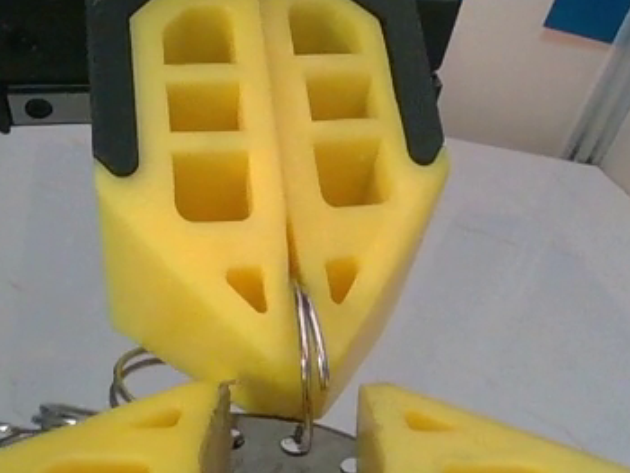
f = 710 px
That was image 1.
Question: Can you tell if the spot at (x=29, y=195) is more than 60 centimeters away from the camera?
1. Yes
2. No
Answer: 2

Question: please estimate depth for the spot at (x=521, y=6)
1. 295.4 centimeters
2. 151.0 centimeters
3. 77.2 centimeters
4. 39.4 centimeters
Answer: 3

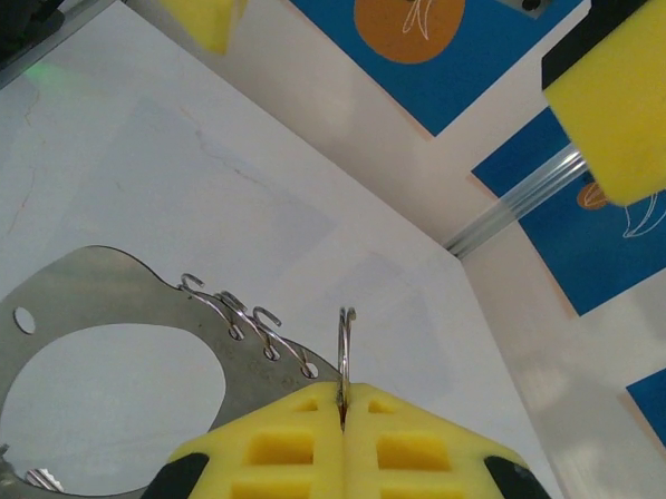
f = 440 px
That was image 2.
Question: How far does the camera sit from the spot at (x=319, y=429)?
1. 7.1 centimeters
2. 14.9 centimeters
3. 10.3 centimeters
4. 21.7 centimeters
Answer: 1

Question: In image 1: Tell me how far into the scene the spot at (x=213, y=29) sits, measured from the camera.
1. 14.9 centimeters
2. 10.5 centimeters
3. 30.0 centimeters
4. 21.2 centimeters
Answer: 2

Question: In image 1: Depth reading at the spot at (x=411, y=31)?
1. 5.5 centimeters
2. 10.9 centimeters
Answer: 2

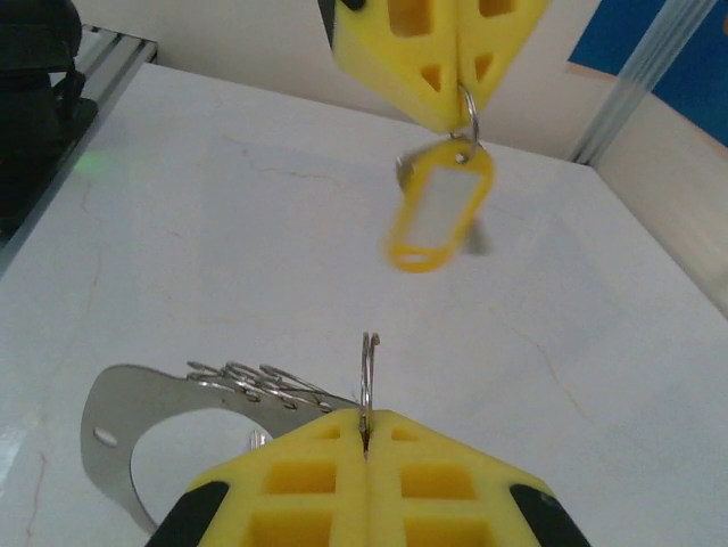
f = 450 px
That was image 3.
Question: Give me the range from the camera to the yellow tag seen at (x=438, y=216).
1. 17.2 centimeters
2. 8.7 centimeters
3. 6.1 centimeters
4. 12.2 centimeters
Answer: 4

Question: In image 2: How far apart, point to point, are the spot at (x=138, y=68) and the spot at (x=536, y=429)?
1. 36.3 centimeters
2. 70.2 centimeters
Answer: 2

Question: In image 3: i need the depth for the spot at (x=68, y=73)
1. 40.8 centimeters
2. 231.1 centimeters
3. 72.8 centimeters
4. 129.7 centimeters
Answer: 1

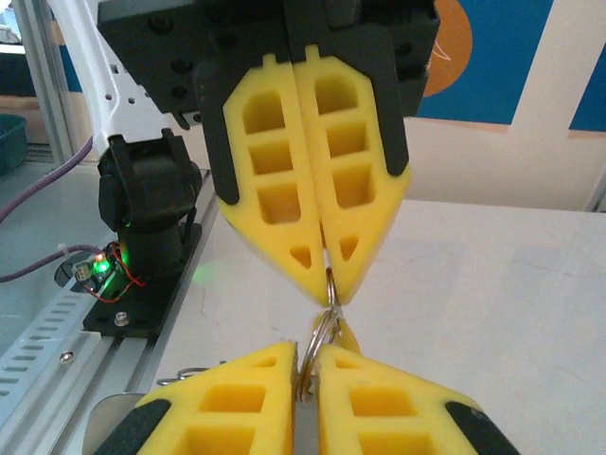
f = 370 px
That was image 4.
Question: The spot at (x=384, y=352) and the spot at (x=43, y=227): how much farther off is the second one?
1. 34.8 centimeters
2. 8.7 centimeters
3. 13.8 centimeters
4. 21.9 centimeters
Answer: 3

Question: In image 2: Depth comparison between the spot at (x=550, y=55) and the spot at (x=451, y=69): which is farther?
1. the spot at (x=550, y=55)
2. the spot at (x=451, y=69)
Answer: 2

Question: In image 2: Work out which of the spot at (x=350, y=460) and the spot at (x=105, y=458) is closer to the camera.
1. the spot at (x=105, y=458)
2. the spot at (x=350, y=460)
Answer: 2

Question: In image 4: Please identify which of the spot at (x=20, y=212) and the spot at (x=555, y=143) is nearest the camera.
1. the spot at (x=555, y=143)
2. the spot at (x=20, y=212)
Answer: 2

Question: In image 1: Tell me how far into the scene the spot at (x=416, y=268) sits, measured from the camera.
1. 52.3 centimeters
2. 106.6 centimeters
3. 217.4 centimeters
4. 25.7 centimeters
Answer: 1

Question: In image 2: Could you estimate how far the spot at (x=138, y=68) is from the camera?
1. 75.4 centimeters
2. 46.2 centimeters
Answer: 2

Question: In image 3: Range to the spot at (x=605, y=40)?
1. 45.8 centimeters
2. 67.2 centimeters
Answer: 2

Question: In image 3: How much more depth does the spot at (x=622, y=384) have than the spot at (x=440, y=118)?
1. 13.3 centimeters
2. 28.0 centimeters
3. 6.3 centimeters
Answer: 2

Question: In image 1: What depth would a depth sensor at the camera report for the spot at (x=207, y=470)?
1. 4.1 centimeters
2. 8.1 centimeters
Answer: 2

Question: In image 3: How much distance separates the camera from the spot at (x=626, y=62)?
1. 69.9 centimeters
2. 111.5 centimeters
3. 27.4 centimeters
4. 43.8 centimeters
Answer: 1

